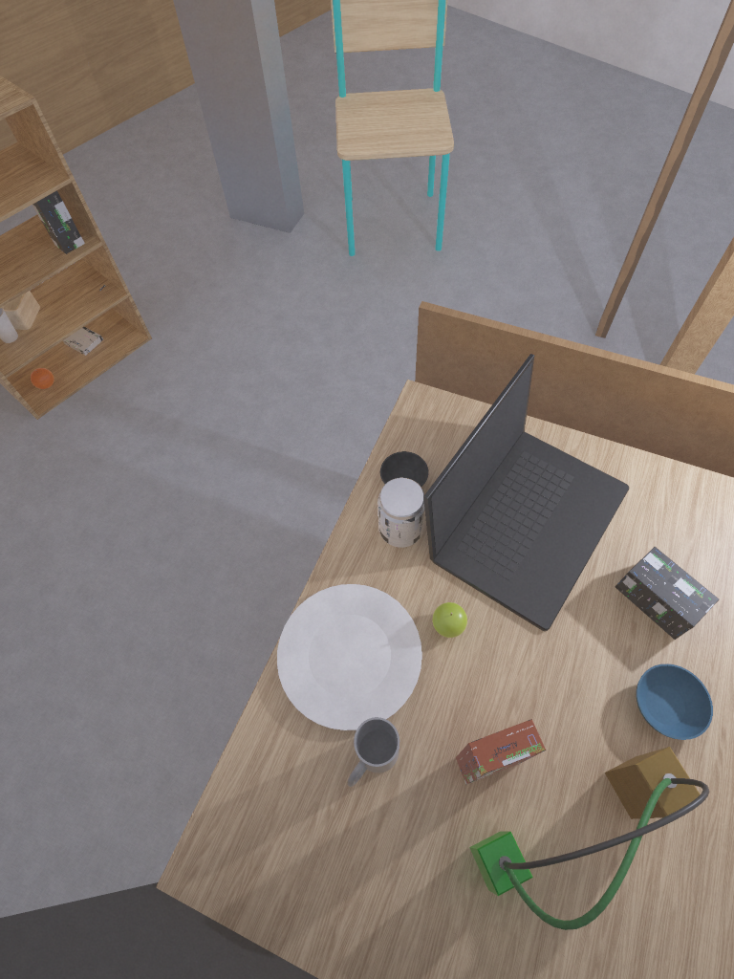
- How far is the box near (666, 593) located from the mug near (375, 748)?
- 0.544 metres.
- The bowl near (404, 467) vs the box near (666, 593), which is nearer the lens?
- The box.
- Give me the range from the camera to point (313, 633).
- 1.054 metres.
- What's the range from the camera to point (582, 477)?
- 1.183 metres.
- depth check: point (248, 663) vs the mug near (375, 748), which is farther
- Point (248, 663).
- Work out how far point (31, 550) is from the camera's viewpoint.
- 1.968 metres.
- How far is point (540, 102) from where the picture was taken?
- 3.164 metres.
